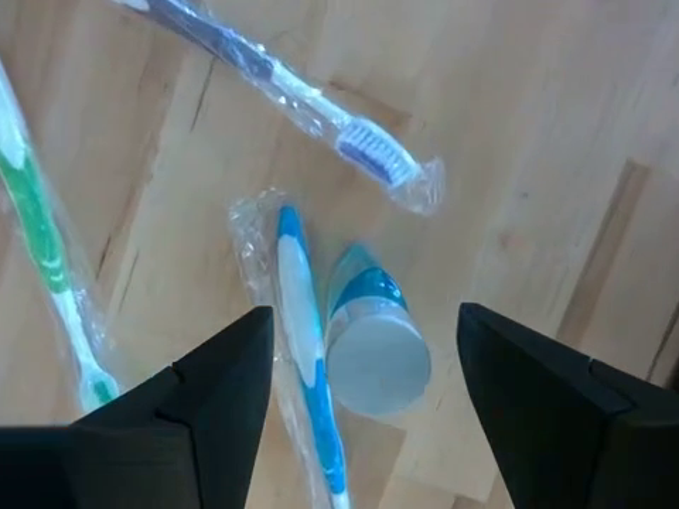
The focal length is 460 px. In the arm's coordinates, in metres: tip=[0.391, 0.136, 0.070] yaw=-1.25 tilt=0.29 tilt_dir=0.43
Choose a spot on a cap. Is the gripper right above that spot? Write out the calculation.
Cap: at (374, 359)
Spot straight below the gripper: (375, 329)
Offset right in the picture ≈ -0.001 m
Offset up in the picture ≈ -0.004 m
Picture right, in the arm's axes = (cos(yaw), sin(yaw)) = (cos(-1.25), sin(-1.25)) = (0.315, -0.949)
Picture up, in the arm's axes = (-sin(yaw), cos(yaw)) = (0.949, 0.315)
Move = offset right × picture right + offset up × picture up = -0.001 × (0.315, -0.949) + (-0.004) × (0.949, 0.315) = (-0.004, 0.000) m
New position = tip + move = (0.391, 0.136) + (-0.004, 0.000) = (0.387, 0.136) m
Distance to move = √((-0.004)² + 0.000²) = 0.004 m
Lined up (within 0.02 m)? 0.004 < 0.02, so yes
